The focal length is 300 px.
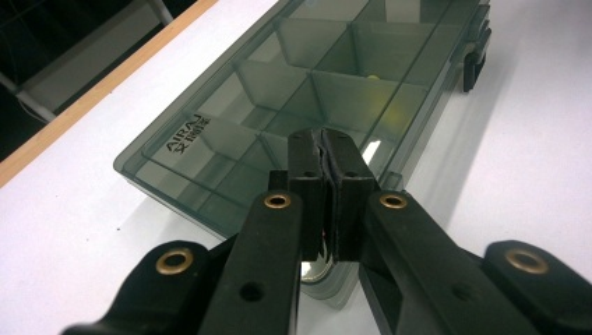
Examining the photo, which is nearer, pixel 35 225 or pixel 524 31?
pixel 524 31

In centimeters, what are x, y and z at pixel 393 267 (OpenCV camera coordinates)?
(2.0, 2.0, 6.2)

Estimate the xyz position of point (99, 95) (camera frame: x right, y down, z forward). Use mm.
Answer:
(-242, -89, 372)

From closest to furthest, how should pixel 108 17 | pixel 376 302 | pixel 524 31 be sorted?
pixel 376 302 → pixel 524 31 → pixel 108 17

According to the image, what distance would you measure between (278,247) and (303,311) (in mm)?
86

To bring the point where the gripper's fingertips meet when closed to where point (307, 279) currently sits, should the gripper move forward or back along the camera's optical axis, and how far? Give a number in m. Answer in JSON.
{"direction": "back", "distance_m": 0.026}

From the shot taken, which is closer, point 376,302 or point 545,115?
point 376,302

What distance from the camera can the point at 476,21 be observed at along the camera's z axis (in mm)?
153

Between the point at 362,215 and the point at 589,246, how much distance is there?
0.343 feet

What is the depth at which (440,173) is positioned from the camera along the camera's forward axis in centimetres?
15.4

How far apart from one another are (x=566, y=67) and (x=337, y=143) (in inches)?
6.39

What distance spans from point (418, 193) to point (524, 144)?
58 millimetres

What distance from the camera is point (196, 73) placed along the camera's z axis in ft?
0.96

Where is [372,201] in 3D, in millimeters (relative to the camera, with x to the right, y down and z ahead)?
(19, 8, 76)

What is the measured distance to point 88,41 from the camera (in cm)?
142.3

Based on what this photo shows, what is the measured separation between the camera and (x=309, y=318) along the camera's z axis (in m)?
0.13

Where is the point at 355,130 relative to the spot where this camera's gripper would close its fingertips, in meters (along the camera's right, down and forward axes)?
(0.026, -0.024, 0.070)

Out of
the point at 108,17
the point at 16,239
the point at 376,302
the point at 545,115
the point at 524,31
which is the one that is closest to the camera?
the point at 376,302

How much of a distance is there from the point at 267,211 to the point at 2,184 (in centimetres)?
37.8

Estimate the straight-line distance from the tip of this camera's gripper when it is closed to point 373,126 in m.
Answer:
0.03

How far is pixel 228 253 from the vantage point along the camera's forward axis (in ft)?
0.23

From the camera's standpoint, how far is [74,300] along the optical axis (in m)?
0.17

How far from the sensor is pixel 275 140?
0.468 ft

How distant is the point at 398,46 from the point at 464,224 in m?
0.11

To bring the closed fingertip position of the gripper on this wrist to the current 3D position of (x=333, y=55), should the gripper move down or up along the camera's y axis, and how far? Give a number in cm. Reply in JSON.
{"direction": "up", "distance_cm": 6.8}

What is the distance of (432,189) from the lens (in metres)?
0.15

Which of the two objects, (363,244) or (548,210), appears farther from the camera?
(548,210)
